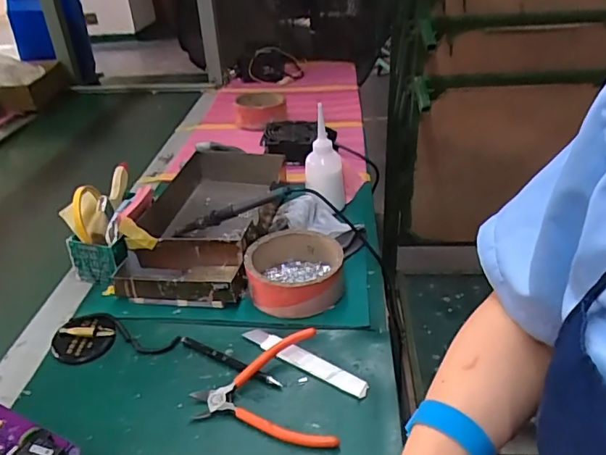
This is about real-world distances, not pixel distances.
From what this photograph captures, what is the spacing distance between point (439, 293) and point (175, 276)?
1015mm

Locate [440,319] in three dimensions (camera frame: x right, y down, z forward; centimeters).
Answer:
(38.6, 25.9, 138.7)

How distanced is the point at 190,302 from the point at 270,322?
107 mm

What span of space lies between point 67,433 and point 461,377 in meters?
0.37

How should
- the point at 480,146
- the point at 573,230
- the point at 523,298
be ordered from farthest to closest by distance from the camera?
the point at 480,146
the point at 523,298
the point at 573,230

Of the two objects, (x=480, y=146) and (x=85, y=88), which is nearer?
(x=480, y=146)

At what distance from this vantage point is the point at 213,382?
1.715ft

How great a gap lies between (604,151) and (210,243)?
0.48 metres

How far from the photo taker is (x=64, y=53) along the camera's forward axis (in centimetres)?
136.6

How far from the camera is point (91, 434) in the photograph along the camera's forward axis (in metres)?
0.48

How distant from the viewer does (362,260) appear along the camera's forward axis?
68.9cm

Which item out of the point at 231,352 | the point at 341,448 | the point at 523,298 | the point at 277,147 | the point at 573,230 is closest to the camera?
the point at 573,230

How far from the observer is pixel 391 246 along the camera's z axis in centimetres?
148.5

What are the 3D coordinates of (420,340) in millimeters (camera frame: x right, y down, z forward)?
(312, 301, 1319)

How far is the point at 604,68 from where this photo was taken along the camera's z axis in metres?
1.11

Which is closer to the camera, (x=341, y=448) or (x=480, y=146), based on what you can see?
(x=341, y=448)

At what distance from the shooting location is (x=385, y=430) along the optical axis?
1.550 feet

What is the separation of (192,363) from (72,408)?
0.413 ft

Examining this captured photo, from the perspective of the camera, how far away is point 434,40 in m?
1.06

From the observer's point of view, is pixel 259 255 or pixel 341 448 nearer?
pixel 341 448

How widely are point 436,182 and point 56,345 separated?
0.94 meters

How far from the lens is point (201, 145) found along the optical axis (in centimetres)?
86.2

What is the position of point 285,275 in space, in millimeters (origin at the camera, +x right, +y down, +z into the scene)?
(-24, 64, 657)
